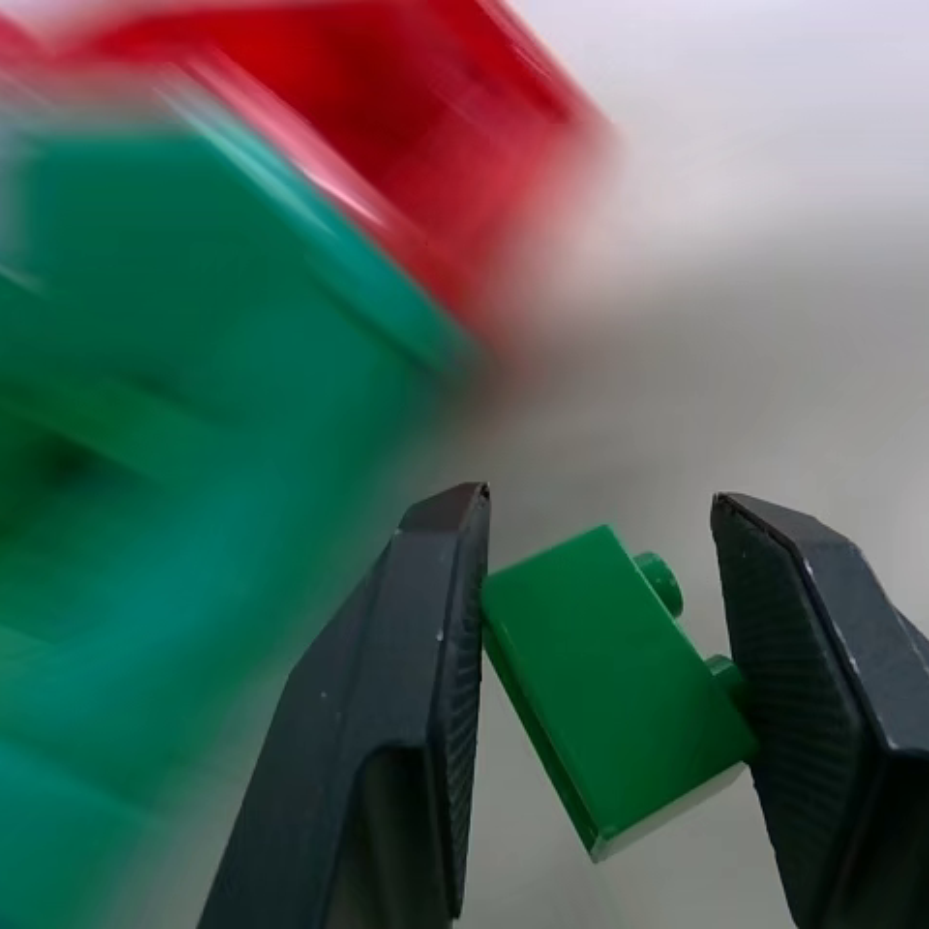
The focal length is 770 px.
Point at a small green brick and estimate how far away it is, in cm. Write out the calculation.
Pixel: (614, 689)
Endpoints: (555, 546), (686, 808)
Size in the image = sqrt((686 - 555)^2 + (808 - 546)^2) = 293 px
Physical size: about 3.4 cm
Distance = focal length * physical size / size in the image = 770 * 3.4 / 293 = 8.9 cm
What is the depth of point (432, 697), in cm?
6.4
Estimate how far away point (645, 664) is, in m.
0.09
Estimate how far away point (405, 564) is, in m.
0.08
